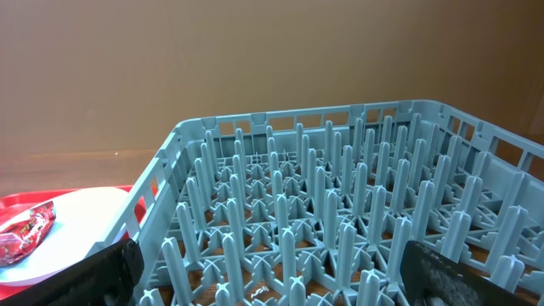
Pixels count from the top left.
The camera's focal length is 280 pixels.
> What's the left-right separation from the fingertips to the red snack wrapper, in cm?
left by 33.0
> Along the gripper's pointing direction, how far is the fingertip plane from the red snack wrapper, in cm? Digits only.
21.2
